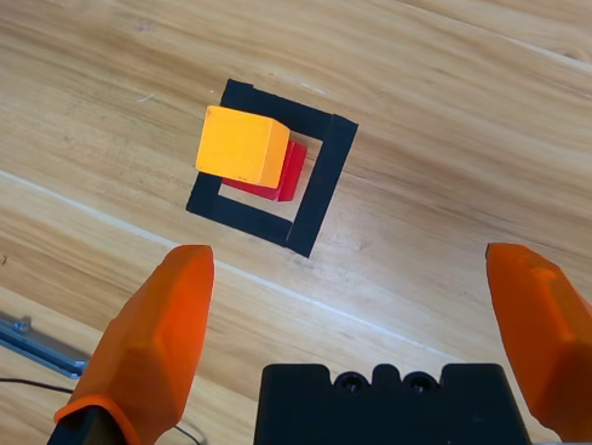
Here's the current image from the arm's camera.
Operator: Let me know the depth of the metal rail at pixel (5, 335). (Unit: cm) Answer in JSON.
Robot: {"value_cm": 39.5}
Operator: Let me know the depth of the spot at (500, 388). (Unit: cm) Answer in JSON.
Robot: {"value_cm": 7.5}
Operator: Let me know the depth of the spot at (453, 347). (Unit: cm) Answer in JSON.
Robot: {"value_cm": 32.8}
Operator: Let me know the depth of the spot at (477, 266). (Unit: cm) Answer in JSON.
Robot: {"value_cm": 32.1}
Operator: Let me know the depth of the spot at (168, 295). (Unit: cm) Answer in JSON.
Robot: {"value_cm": 11.2}
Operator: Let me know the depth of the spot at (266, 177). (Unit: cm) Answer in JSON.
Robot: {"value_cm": 27.7}
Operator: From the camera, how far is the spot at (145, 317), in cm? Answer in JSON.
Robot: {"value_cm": 10.5}
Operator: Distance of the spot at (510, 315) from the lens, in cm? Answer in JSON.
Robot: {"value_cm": 12.1}
